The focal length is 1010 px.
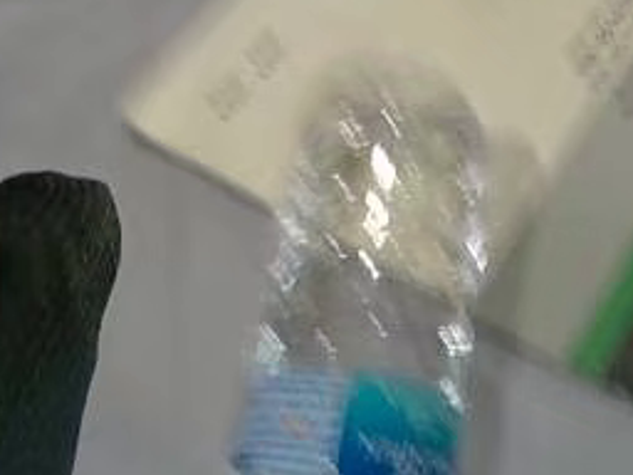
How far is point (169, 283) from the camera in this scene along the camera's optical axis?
0.993 feet

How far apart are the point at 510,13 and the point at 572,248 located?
3.49 inches

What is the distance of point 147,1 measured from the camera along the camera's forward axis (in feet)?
1.215

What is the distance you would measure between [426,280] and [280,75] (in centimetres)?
9.6

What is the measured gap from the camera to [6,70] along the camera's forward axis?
1.230 feet

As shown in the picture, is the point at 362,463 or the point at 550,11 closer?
the point at 362,463

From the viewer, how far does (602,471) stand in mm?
241

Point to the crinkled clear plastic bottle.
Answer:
[354,397]

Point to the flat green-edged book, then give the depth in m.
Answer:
(631, 112), 0.287 m

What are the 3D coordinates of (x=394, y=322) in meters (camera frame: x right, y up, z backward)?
(0.021, -0.023, -0.272)

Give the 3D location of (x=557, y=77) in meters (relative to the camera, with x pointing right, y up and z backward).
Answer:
(0.074, 0.049, -0.300)

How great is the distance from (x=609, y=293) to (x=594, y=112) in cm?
5.9

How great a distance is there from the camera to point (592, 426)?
0.811ft

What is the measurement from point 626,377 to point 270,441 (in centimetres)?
9.0

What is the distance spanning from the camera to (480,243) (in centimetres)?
27.9

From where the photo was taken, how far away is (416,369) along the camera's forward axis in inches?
10.41

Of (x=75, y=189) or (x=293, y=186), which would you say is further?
(x=293, y=186)

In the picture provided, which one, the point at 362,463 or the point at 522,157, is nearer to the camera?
the point at 362,463

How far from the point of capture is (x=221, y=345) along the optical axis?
28.6 cm
